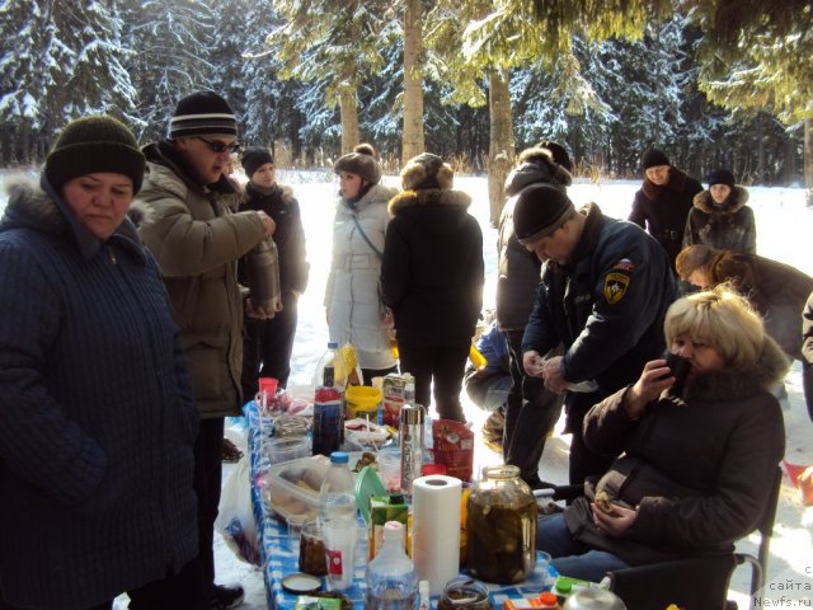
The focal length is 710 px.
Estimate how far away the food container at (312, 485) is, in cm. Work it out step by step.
Edge pixels: (265, 501), (354, 477)
Real size across the view ≈ 30.3 cm
Size in pixels = √((354 − 265)² + (501 − 477)²) = 92 px
Depth = focal length × real size / size in pixels = 710 × 30.3 / 92 = 233.8 cm
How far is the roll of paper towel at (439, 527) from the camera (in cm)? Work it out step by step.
Edge pixels: (437, 474), (435, 596)
Real size across the view ≈ 30.8 cm
Size in pixels = √((437 − 435)² + (596 − 474)²) = 122 px
Depth = focal length × real size / size in pixels = 710 × 30.8 / 122 = 179.2 cm
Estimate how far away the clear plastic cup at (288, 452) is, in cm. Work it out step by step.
Edge pixels: (266, 452), (310, 444)
Real size across the view ≈ 17.0 cm
Size in pixels = √((310 − 266)² + (452 − 444)²) = 45 px
Depth = focal length × real size / size in pixels = 710 × 17.0 / 45 = 268.2 cm
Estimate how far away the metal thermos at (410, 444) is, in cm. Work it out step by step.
Edge pixels: (408, 402), (408, 501)
Real size across the view ≈ 32.3 cm
Size in pixels = 501 − 402 = 99 px
Depth = focal length × real size / size in pixels = 710 × 32.3 / 99 = 231.6 cm
